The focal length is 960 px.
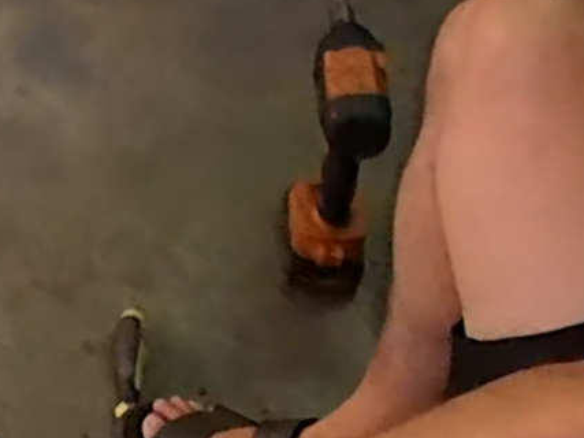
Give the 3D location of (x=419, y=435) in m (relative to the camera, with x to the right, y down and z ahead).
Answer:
(0.060, 0.102, 0.457)

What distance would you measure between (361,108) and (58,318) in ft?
1.261

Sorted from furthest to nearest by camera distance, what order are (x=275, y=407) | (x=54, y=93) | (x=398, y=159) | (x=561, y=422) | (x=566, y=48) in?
(x=54, y=93) → (x=398, y=159) → (x=275, y=407) → (x=566, y=48) → (x=561, y=422)

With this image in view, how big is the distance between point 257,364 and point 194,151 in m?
0.320

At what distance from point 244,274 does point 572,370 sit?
1.934ft

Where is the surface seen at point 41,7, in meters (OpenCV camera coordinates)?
(-0.356, -0.300, 1.350)

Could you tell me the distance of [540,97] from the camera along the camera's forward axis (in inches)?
19.43

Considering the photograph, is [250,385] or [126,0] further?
[126,0]

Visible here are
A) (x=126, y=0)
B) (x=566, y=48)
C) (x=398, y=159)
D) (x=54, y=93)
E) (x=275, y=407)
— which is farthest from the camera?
(x=126, y=0)

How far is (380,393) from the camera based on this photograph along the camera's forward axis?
691 millimetres

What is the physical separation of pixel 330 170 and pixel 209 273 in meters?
0.207

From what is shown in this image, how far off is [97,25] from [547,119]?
0.900m

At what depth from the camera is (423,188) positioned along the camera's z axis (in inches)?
23.06

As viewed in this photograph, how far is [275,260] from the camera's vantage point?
103.8 centimetres

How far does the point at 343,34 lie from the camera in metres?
0.890

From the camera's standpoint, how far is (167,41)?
133.3 centimetres

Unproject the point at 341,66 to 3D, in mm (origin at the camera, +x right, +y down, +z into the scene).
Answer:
(44, -136, 860)

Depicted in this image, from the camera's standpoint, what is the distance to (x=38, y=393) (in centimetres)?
88.6

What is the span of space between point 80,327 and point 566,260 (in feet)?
1.951

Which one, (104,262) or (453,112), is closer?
(453,112)

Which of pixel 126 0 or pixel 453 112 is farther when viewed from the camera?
pixel 126 0

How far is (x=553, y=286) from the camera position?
0.515 m

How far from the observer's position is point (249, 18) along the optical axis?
141.5cm
